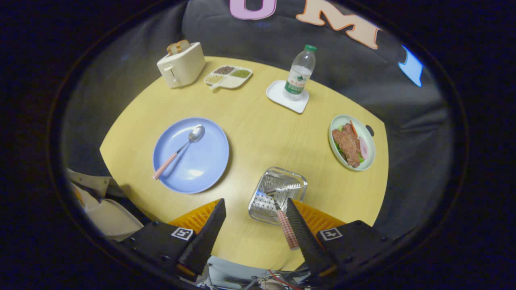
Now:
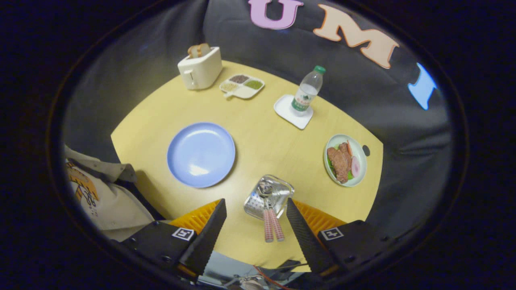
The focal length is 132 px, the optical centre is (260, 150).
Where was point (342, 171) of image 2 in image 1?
[352, 154]
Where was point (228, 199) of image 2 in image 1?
[229, 199]
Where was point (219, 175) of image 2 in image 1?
[215, 174]
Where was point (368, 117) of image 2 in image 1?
[364, 97]
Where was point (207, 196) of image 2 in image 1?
[205, 201]
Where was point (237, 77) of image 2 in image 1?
[222, 69]
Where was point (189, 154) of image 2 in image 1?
[178, 155]
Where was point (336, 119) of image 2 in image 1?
[333, 101]
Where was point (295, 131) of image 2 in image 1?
[293, 116]
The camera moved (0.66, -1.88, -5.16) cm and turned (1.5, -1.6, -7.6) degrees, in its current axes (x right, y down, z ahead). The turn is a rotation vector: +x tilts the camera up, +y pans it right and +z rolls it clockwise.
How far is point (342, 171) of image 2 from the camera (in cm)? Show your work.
Same point in image 1: (352, 154)
Lens distortion: too large to triangulate
Depth by eye ≈ 34.7 cm
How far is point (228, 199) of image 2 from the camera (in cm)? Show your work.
Same point in image 1: (229, 199)
Lens distortion: too large to triangulate
Depth by eye ≈ 32.5 cm
